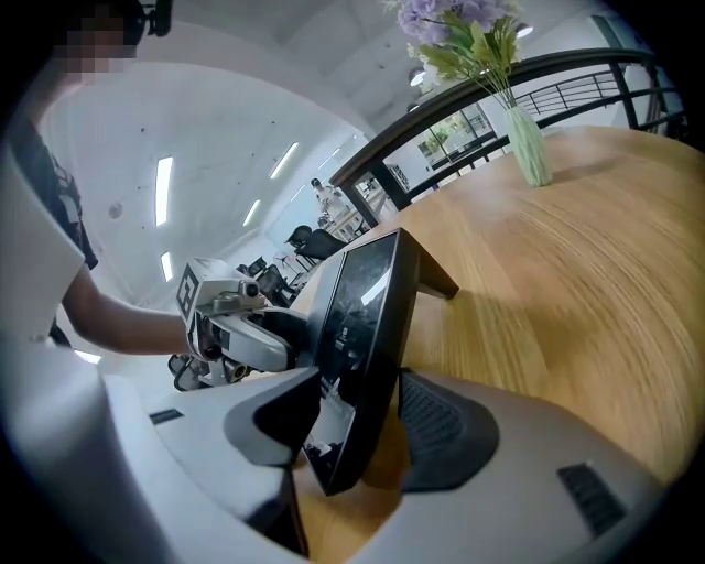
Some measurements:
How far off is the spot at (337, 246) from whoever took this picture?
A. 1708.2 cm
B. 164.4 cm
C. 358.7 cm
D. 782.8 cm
B

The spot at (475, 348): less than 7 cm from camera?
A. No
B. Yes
A

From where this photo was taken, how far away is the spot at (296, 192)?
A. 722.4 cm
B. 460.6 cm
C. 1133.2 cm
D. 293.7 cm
B

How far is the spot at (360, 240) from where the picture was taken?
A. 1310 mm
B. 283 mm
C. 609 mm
C

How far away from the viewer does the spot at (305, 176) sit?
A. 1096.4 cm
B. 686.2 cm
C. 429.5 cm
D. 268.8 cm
C

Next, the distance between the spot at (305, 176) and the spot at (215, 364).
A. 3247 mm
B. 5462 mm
B

